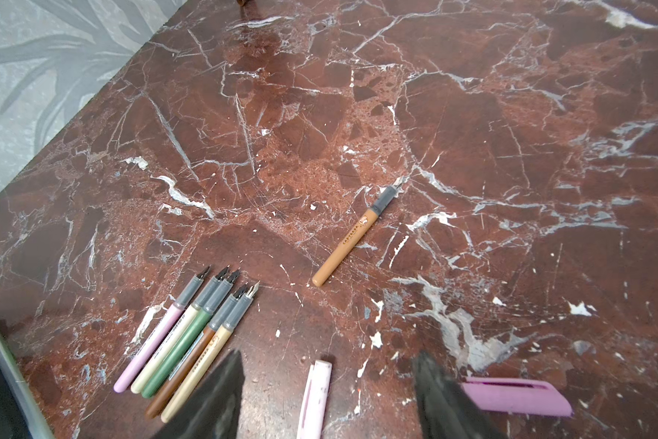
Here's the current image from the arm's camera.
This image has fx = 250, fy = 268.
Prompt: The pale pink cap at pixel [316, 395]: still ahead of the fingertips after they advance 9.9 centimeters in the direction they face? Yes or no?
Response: no

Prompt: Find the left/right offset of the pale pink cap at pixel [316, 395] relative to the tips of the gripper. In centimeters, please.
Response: 0.4 to the left

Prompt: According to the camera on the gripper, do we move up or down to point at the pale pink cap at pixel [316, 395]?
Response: down

